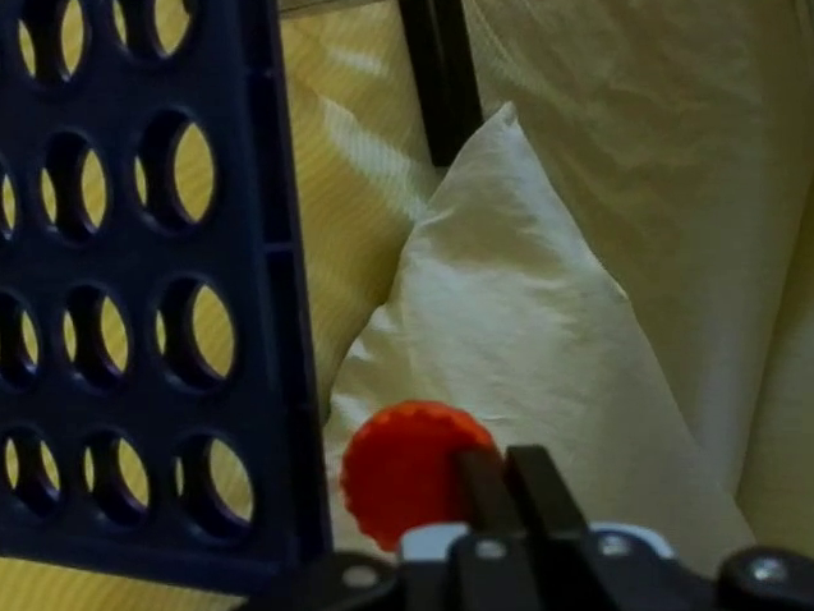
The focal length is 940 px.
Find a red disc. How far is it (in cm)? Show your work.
Position in the image: (398, 479)
Endpoints: (344, 499), (488, 434)
Apparent span = √((488 - 344)² + (499 - 434)²) = 158 px
Real span ≈ 3.0 cm
Distance = focal length × real span / apparent span = 940 × 3.0 / 158 = 17.8 cm
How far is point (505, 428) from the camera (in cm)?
51.6
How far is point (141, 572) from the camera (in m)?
0.228
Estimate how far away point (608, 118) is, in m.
0.918
